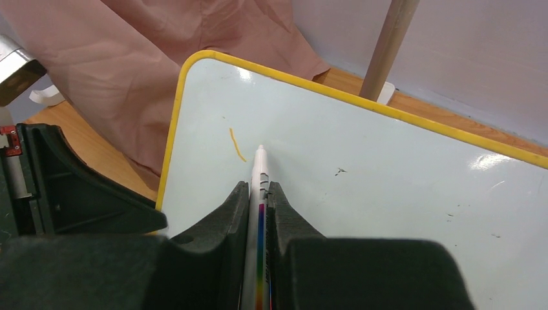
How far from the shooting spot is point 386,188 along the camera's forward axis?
181 mm

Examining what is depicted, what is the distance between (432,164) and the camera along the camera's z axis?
0.561 feet

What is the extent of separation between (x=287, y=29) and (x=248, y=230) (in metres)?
0.55

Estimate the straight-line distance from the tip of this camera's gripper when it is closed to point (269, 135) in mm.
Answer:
58

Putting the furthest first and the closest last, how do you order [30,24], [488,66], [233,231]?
[488,66] > [30,24] > [233,231]

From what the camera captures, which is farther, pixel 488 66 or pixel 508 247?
pixel 488 66

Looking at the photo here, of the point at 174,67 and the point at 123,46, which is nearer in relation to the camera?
the point at 123,46

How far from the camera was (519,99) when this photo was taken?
1.531 feet

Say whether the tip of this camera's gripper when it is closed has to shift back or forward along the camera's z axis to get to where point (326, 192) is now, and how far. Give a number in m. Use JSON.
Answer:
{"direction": "forward", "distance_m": 0.044}

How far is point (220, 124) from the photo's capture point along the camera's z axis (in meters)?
0.21

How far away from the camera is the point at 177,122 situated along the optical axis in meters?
0.22

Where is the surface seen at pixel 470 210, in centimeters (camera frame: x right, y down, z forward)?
(12.3, 3.5, 17.0)

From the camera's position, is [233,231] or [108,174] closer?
[233,231]

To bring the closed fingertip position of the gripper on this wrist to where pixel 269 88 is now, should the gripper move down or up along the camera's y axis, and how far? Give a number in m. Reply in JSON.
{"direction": "up", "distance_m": 0.064}

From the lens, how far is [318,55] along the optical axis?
61.2 cm

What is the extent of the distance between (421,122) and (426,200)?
0.164ft

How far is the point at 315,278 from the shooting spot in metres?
0.03

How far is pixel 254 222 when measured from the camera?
122mm

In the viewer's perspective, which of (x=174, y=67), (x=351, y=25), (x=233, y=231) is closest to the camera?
(x=233, y=231)

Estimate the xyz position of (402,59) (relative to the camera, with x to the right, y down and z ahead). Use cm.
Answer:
(24.9, -18.0, 52.5)

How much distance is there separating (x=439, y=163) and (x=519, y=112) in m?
0.46

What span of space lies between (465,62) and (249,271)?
53.9 cm

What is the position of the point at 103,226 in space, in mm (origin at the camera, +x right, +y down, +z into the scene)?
(-132, 57, 217)

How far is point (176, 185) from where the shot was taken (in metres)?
0.23

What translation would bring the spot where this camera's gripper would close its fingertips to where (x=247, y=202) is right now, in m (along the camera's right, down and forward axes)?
(-0.005, 0.002, -0.029)

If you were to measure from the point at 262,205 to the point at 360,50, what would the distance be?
51.9 cm

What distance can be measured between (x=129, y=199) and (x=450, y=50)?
0.53m
